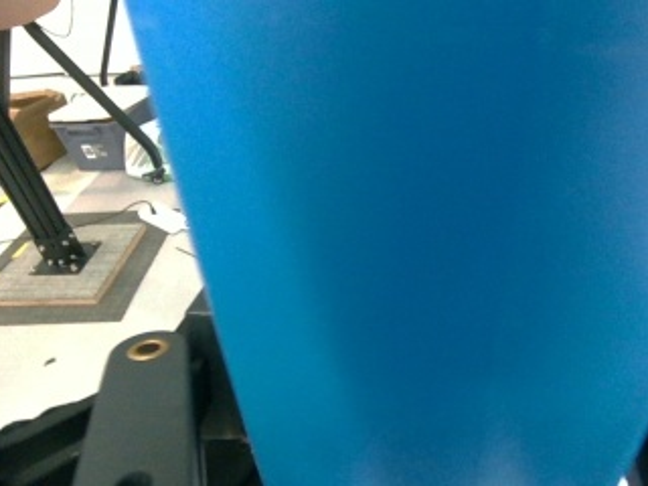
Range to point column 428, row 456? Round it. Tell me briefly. The camera is separated from point column 428, row 456 by 6cm.
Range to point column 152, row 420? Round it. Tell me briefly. The camera is separated from point column 152, row 420 by 7cm.
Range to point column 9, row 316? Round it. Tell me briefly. The camera is separated from point column 9, row 316 by 139cm.
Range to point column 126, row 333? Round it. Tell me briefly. The camera is separated from point column 126, row 333 by 127cm.
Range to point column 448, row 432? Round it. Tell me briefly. The camera is separated from point column 448, row 432 by 6cm.
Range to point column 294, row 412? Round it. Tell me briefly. The camera is separated from point column 294, row 412 by 6cm.
